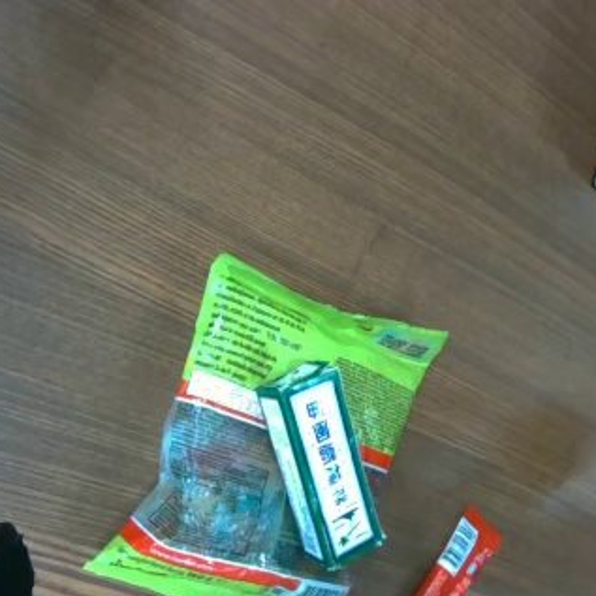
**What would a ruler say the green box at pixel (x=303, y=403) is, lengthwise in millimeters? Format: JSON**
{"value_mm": 97}

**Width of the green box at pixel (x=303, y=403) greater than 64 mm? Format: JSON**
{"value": false}

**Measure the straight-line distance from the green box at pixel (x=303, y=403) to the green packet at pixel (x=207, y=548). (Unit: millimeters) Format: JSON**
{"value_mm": 80}

